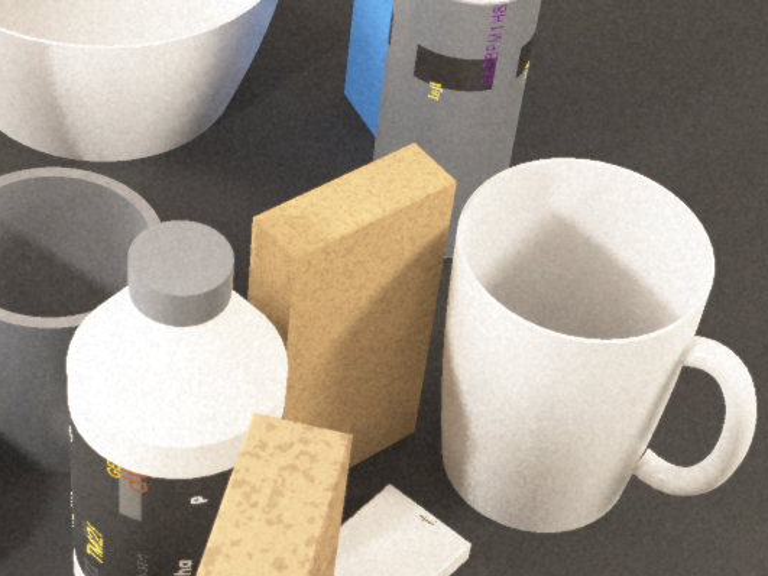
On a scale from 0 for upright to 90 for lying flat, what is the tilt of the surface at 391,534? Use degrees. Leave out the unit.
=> 90
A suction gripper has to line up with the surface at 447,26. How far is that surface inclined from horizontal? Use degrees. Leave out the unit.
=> 90
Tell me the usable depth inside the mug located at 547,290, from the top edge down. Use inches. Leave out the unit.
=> 4.0
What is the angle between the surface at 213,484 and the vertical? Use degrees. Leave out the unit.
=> 0
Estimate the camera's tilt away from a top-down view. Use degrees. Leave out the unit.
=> 44
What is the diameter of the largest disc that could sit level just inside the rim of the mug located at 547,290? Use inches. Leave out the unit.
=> 3.2
